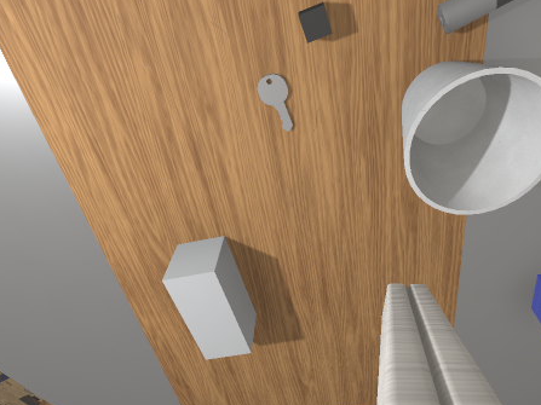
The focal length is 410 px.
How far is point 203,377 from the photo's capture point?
18.57 inches

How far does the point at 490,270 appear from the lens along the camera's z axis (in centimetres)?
36.6

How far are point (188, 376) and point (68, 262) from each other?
0.187 meters

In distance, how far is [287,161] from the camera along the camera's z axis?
32.7cm

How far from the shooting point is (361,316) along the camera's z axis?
40.6 centimetres

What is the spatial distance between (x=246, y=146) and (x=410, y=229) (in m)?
0.157

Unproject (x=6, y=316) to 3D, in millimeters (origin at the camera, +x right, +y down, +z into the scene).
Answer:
(-268, 117, 439)

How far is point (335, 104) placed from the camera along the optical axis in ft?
0.990

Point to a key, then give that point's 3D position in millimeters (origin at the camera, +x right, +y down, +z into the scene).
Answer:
(276,97), at (5, -74, 300)

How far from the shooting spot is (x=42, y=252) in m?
0.392

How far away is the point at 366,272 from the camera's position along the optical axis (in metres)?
0.377

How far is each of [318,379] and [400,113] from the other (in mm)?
316

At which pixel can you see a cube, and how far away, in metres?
[315,22], 0.261 metres

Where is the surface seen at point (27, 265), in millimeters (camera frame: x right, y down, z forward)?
(-225, 60, 401)

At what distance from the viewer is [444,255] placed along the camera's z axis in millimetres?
361

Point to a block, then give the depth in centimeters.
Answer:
(212, 298), 34.0 centimeters

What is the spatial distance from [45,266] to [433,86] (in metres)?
0.367

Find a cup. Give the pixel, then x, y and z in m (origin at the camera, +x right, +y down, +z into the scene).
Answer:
[478, 134], at (0.150, -0.049, 0.290)
